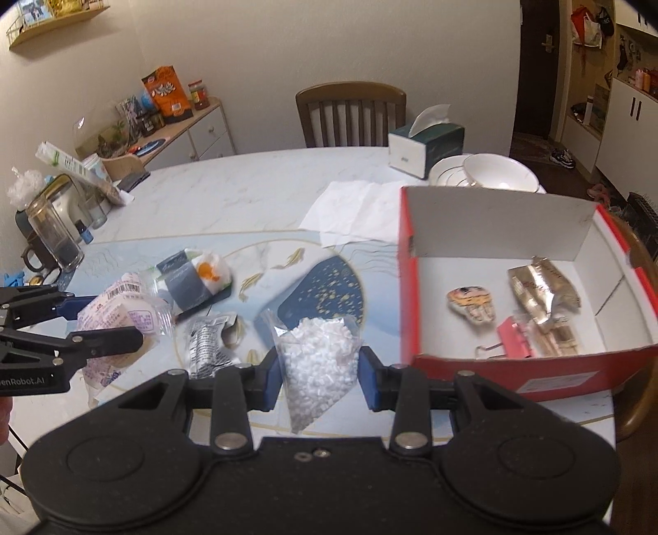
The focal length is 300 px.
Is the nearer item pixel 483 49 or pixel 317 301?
pixel 317 301

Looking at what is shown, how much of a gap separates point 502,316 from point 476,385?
10.78 inches

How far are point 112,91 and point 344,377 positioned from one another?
137.8 centimetres

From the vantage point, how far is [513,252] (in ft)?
1.150

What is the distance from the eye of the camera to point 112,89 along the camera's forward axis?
2.731ft

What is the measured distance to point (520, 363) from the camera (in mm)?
169

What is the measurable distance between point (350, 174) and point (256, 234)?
0.726ft

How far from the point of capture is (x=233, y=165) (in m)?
0.663

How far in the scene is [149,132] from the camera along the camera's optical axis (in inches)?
39.07

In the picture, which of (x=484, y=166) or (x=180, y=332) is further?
(x=484, y=166)

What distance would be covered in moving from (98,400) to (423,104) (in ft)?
4.421

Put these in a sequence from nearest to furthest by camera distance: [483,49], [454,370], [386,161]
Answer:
[454,370] < [386,161] < [483,49]

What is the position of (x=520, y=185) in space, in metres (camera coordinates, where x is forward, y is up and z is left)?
(0.360, 0.137, -0.284)

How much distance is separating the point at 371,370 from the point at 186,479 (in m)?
0.077

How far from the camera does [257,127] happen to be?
4.077 feet

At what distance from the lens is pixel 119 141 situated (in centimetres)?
87.3

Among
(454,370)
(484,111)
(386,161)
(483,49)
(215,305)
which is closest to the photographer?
(454,370)

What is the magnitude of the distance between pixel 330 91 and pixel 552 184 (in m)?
1.837

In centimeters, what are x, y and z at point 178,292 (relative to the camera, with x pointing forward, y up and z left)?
(34.8, -1.5, 17.7)

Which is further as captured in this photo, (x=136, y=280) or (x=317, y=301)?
(x=317, y=301)

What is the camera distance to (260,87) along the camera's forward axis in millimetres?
1091

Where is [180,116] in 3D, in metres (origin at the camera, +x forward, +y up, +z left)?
(1.016, 0.666, 0.578)

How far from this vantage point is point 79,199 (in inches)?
21.60
